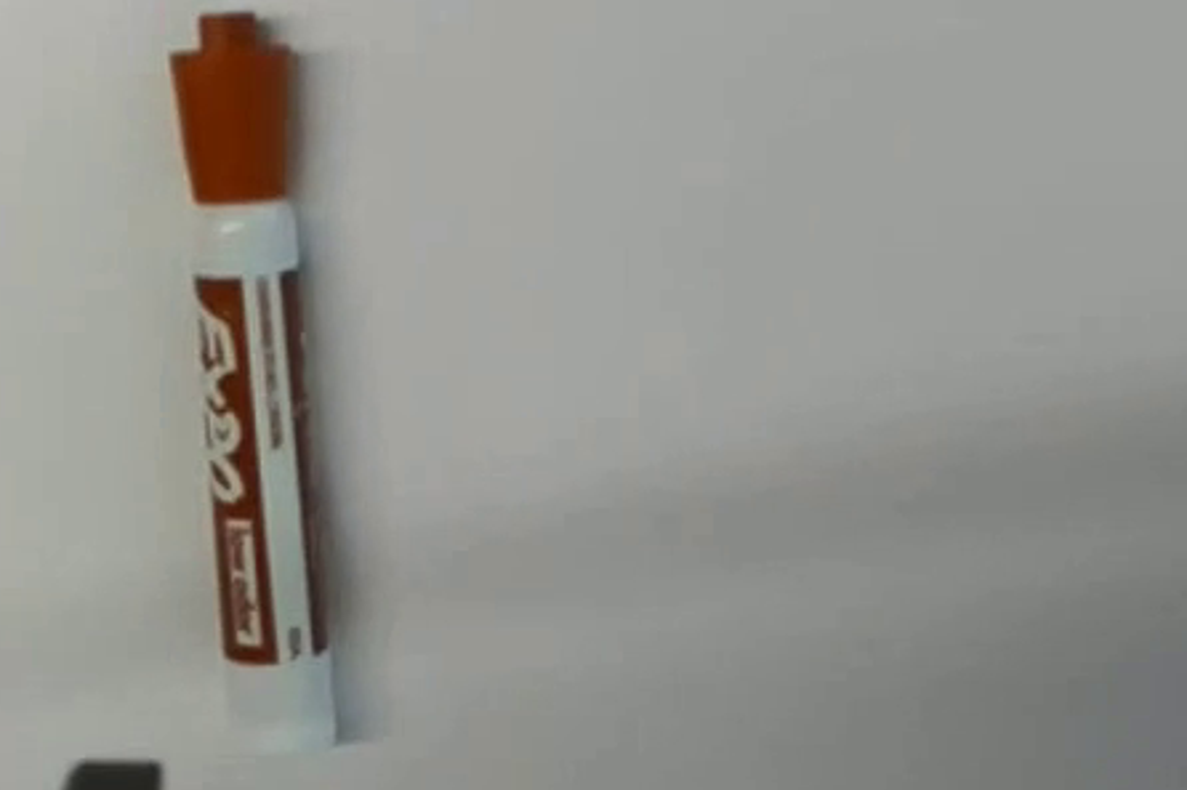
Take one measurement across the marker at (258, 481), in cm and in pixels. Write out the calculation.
True size ≈ 12.2 cm
Edge pixels: (227, 13), (277, 749)
Apparent size = √((277 - 227)² + (749 - 13)²) = 738 px
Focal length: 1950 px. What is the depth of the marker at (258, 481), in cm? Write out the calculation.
Depth = focal length · true size / apparent size = 1950 · 12.2 / 738 = 32.2 cm
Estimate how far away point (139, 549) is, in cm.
33.6
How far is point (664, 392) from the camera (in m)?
0.316
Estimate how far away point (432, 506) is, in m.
0.327
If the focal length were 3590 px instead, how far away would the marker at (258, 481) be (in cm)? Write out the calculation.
Depth = focal length · true size / apparent size = 3590 · 12.2 / 738 = 59.3 cm
